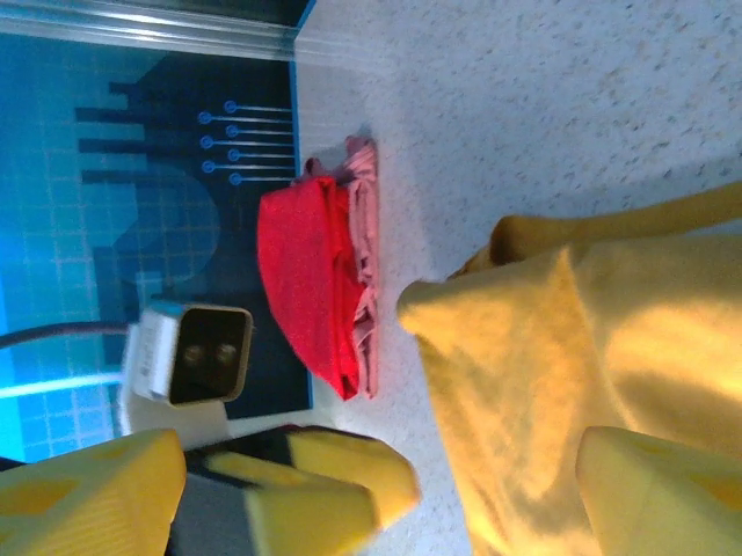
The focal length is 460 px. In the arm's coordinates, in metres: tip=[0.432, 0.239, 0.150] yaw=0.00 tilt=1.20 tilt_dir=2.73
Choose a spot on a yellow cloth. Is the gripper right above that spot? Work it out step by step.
Yellow cloth: at (565, 341)
Spot straight below the gripper: (679, 391)
Offset right in the picture ≈ -0.050 m
Offset up in the picture ≈ 0.004 m
Picture right, in the arm's axes = (cos(yaw), sin(yaw)) = (cos(0.00), sin(0.00)) = (1.000, 0.000)
Picture up, in the arm's axes = (-sin(yaw), cos(yaw)) = (0.000, 1.000)
Move = offset right × picture right + offset up × picture up = -0.050 × (1.000, 0.000) + 0.004 × (0.000, 1.000) = (-0.050, 0.004) m
New position = tip + move = (0.432, 0.239) + (-0.050, 0.004) = (0.382, 0.243) m
Distance to move = √((-0.050)² + 0.004²) = 0.050 m
Lined up (within 0.02 m)? 0.050 ≥ 0.02, so no
